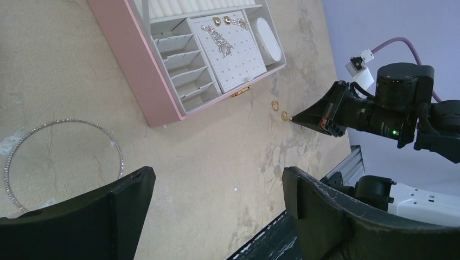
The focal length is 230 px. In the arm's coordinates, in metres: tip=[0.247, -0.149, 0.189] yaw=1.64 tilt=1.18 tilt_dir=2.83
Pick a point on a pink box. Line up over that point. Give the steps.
Pink box: at (141, 71)
Where the gripper would land: (125, 174)
Offset right in the picture: about -0.010 m (as if seen from straight overhead; perspective puts the point's pixel right of the landing spot)
Offset up in the picture: about 0.111 m
Picture right, in the arm's axes = (cos(yaw), sin(yaw)) = (cos(1.64), sin(1.64)) = (-0.069, 0.998)
Picture up, in the arm's axes = (-sin(yaw), cos(yaw)) = (-0.998, -0.069)
Move = offset right * picture right + offset up * picture up = -0.010 * (-0.069, 0.998) + 0.111 * (-0.998, -0.069) = (-0.110, -0.018) m
Goal = tip + move = (0.247, -0.149) + (-0.110, -0.018) = (0.137, -0.167) m
Length of the move = sqrt((-0.110)^2 + (-0.018)^2) = 0.111 m
Lined up before the move (within 0.02 m)? 0.111 >= 0.02, so no
